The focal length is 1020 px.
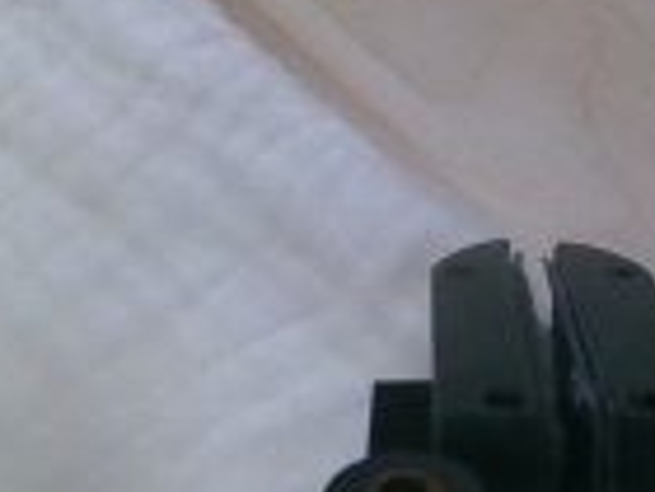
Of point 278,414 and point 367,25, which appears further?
point 367,25

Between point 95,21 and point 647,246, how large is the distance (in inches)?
3.71

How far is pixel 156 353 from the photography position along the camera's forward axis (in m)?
0.114

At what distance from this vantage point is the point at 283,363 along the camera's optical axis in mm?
104

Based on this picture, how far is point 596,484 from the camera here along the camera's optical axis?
0.074m

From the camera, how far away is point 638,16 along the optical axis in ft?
0.450

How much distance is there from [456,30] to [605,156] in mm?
31

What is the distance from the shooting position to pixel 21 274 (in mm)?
144

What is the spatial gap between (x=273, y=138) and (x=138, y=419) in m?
0.051

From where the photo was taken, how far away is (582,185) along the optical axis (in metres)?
0.127

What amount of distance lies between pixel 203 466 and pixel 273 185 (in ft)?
0.161

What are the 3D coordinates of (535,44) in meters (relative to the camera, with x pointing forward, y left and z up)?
(0.140, -0.029, 0.028)

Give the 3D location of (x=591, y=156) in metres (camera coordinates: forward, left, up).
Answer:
(0.128, -0.034, 0.011)

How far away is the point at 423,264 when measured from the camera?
4.32 inches

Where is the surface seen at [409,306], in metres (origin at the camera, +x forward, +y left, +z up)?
(0.104, -0.009, -0.006)

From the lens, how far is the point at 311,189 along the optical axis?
5.35 inches

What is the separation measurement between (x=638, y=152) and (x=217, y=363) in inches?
2.34

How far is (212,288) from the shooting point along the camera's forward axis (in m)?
0.119
